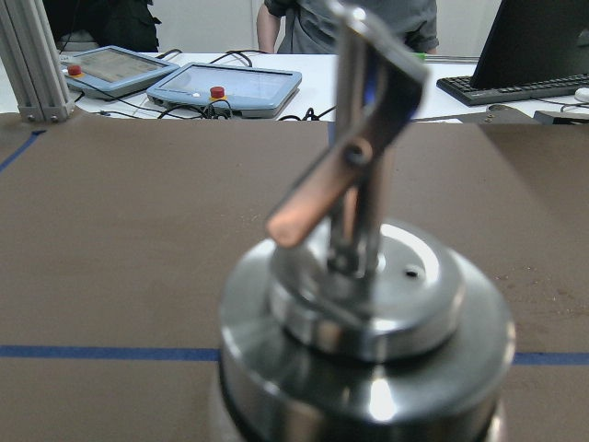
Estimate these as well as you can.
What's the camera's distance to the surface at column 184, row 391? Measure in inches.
Around 11.0 in.
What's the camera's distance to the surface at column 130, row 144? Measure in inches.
Around 22.0 in.
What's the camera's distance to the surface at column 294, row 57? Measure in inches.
Around 47.2 in.
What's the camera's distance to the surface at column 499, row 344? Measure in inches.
Around 5.8 in.
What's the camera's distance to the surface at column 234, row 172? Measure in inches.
Around 19.9 in.
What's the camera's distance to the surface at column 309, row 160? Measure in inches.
Around 20.9 in.
